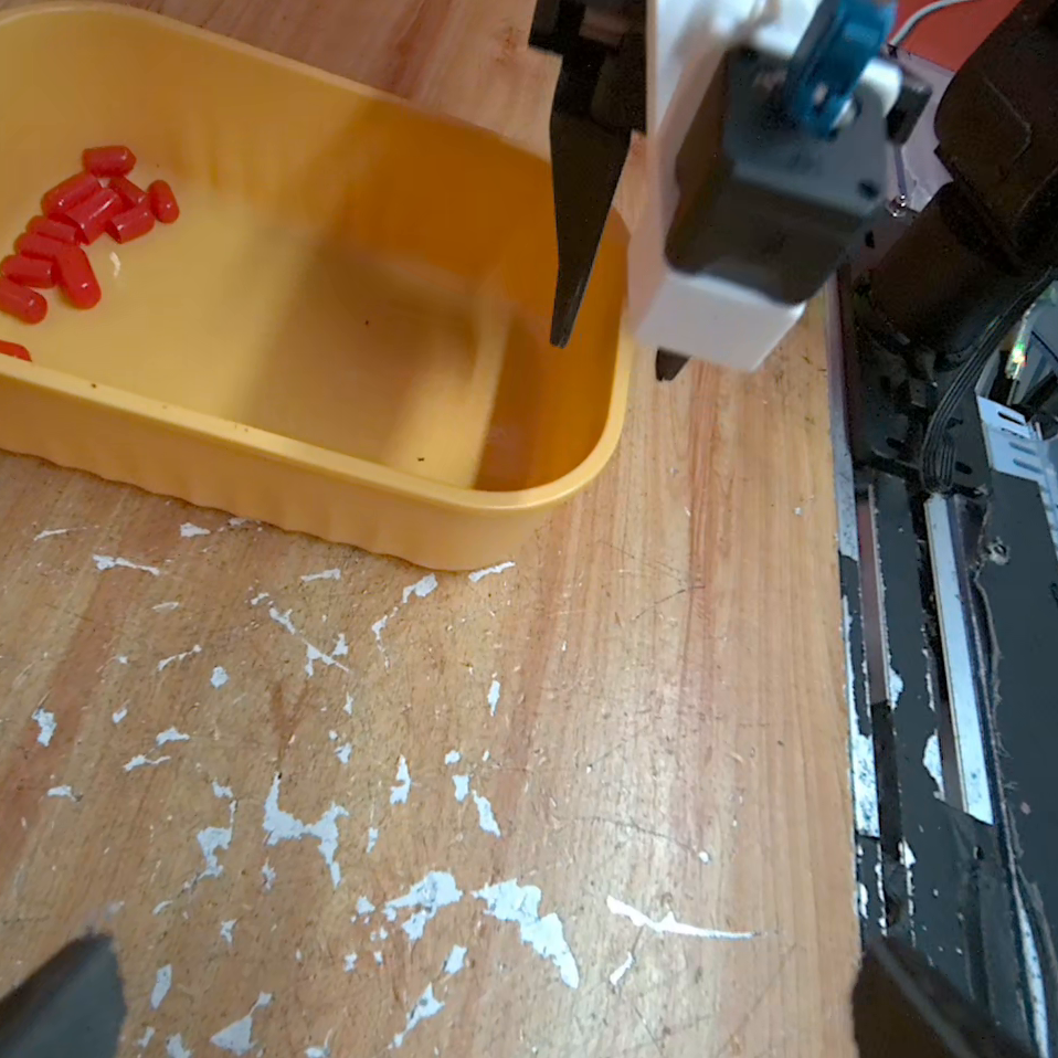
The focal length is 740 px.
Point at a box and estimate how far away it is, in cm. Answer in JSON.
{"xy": [229, 451], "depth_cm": 22.0}
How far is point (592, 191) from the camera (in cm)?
23.6
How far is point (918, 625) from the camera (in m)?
0.32
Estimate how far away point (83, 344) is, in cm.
28.1
